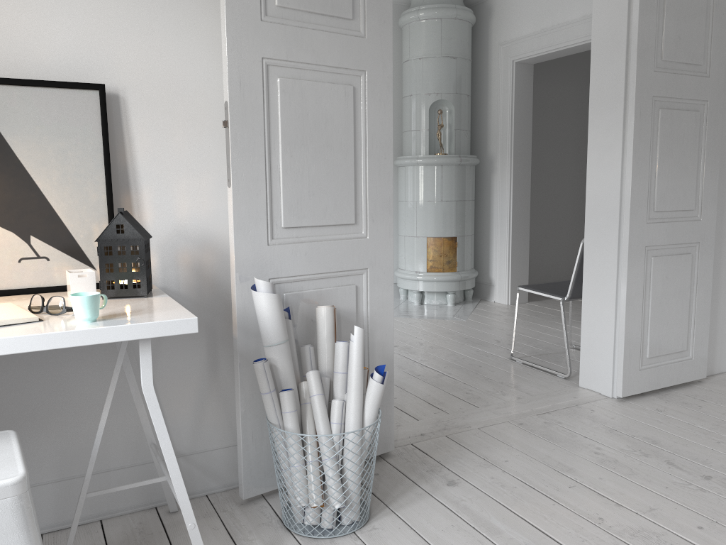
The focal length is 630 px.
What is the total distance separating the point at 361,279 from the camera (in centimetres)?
235

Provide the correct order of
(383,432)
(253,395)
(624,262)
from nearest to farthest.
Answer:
(253,395) → (383,432) → (624,262)

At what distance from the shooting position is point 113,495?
6.86 ft

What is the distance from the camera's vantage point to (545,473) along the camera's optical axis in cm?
236

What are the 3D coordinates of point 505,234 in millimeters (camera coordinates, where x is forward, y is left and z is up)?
(5660, -1280, 322)

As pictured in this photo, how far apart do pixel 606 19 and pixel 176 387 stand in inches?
102

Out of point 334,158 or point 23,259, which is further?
point 334,158

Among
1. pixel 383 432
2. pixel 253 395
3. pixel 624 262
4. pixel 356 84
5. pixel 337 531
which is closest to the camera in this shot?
pixel 337 531

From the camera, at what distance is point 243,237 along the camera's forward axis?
204 centimetres

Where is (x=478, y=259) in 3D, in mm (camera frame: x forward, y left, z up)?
(6040, -1107, 105)

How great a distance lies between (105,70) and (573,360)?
10.1 feet

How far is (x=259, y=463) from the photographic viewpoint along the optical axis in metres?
2.16

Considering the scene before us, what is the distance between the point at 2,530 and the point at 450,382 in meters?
2.57

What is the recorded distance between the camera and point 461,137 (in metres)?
5.56

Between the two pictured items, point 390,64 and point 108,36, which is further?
point 390,64

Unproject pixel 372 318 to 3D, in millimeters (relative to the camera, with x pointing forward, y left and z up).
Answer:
(2397, -36, -183)

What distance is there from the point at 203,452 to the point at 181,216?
32.7 inches

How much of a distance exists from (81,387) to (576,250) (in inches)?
243

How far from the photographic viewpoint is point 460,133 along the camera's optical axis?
5.55 m

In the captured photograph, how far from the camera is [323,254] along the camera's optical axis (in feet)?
7.33

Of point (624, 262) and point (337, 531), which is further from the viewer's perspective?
point (624, 262)

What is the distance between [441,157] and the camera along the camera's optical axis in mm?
5432

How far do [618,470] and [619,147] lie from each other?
1.52 meters
